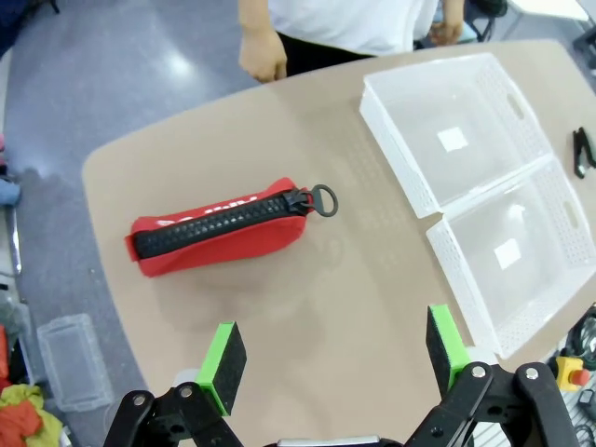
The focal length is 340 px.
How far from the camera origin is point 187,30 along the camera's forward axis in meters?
1.591

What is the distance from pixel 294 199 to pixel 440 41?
2.171ft

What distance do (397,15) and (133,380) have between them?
4.865ft

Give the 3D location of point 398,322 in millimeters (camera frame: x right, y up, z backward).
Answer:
(134, -128, -435)

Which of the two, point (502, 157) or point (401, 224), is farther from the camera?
point (502, 157)

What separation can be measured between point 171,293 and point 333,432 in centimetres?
28.2

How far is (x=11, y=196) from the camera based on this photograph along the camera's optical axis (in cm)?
119.8

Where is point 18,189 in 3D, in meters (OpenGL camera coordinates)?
(-1.385, 0.193, -1.242)

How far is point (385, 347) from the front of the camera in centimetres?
42.5

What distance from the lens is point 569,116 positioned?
57.9cm

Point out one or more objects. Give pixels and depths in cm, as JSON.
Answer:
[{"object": "red pouch", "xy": [218, 226], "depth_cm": 33.5}]

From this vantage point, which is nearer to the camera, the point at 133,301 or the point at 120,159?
the point at 133,301

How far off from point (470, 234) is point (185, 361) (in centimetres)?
44.6

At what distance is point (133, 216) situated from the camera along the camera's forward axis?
42.9 cm

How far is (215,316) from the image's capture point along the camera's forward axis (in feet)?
1.352

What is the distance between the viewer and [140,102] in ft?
4.788

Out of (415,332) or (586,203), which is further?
(586,203)

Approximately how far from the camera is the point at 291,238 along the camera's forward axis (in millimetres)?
417
